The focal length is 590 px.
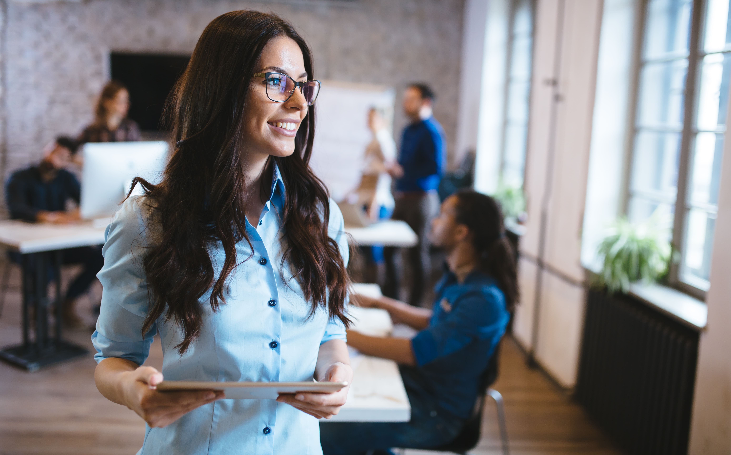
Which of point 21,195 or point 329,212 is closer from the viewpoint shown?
point 329,212

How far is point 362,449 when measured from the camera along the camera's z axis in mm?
1783

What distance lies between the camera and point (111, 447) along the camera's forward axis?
103 inches

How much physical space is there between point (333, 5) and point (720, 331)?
5.31 m

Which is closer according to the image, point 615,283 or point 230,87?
point 230,87

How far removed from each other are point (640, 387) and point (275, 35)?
222 centimetres

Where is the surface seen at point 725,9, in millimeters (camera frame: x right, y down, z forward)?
(1514, -916, 2475)

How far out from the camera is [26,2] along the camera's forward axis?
589 cm

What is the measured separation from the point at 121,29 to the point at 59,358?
391 cm

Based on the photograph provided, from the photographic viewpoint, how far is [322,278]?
1.14 meters

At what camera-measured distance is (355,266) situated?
150cm

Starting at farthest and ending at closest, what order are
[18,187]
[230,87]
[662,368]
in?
[18,187] → [662,368] → [230,87]

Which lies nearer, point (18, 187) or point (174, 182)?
point (174, 182)

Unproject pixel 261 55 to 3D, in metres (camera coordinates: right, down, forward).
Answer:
(-0.18, -0.30, 1.02)

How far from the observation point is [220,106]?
100 centimetres

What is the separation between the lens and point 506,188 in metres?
4.97

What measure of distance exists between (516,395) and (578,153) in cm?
139

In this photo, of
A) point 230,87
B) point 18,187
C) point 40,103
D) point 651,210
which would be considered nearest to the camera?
point 230,87

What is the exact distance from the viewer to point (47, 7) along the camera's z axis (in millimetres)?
5961

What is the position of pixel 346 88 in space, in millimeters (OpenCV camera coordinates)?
(-177, -1309, 5547)

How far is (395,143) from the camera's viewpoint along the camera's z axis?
672cm

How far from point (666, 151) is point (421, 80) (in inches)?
155

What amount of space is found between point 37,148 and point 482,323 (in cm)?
586
